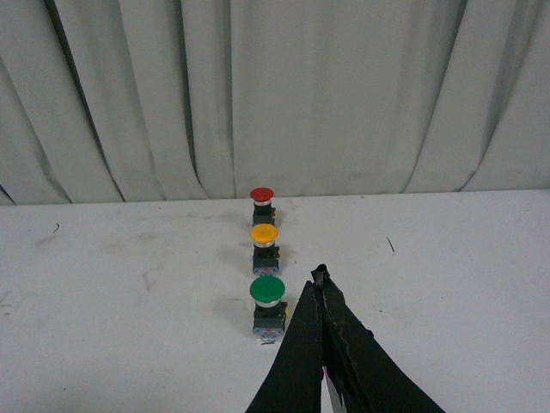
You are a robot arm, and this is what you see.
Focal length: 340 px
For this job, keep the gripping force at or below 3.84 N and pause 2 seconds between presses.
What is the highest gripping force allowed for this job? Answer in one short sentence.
The highest gripping force allowed is 3.84 N.
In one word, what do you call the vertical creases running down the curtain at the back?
Folds
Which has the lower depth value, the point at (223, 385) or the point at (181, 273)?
the point at (223, 385)
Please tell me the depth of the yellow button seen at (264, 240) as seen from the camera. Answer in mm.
447 mm
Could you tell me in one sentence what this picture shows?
A dark gripper reaches over a white surface where red, yellow and green push buttons stand in a line in front of a pale curtain.
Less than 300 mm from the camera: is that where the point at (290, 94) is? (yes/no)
no
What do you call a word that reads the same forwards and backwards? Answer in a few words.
It's a palindrome
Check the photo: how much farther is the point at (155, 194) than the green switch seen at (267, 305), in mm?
322 mm
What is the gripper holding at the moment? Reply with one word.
Nothing
